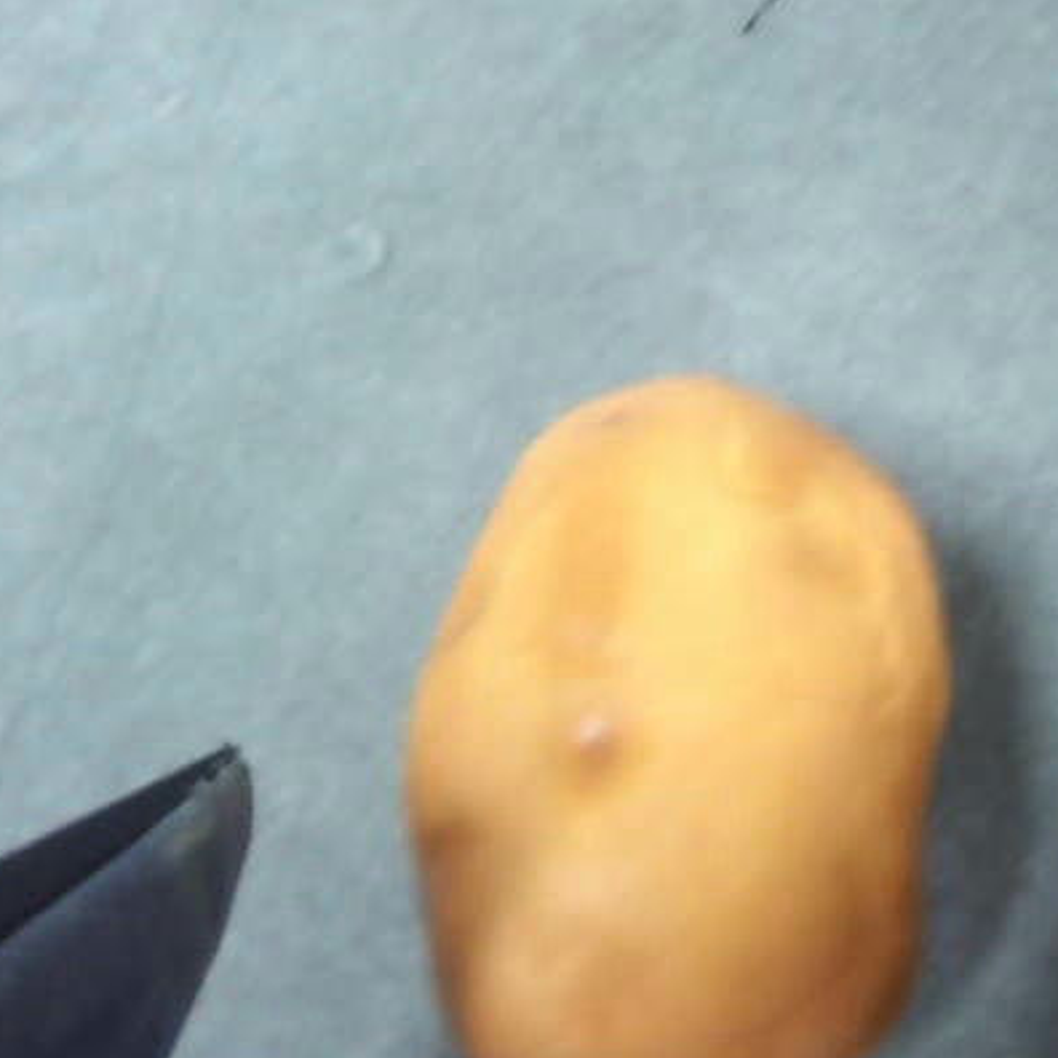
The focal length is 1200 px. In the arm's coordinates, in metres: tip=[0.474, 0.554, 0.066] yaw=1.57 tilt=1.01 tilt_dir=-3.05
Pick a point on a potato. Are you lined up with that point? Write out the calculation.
Potato: at (679, 752)
Going straight down, the gripper lands at: (685, 778)
Offset right in the image ≈ 0.001 m
Offset up in the image ≈ -0.003 m
Image right, in the arm's axes = (cos(yaw), sin(yaw)) = (cos(1.57), sin(1.57)) = (0.001, 1.000)
Image up, in the arm's axes = (-sin(yaw), cos(yaw)) = (-1.000, 0.001)
Move = offset right · image right + offset up · image up = 0.001 · (0.001, 1.000) + (-0.003) · (-1.000, 0.001) = (0.003, 0.001) m
New position = tip + move = (0.474, 0.554) + (0.003, 0.001) = (0.477, 0.555) m
Length of the move = √(0.003² + 0.001²) = 0.003 m
Lined up (within 0.02 m)? 0.003 < 0.02, so yes
